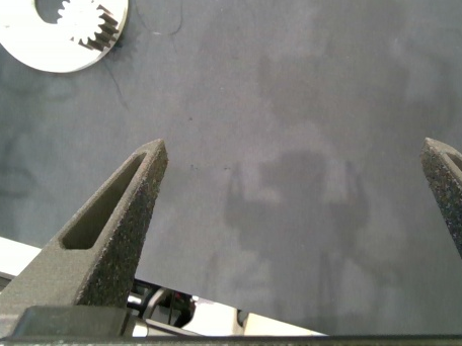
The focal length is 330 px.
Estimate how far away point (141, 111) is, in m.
0.314
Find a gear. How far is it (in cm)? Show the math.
Position in the image: (88, 20)
Opposite edges: (78, 42), (97, 4)
Size in the image = √((97 − 78)² + (42 − 4)²) = 42 px
Real size ≈ 3.6 cm
Depth = focal length × real size ÷ size in the image = 330 × 3.6 ÷ 42 = 28.3 cm
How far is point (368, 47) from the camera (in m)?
0.296
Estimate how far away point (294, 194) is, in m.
0.309
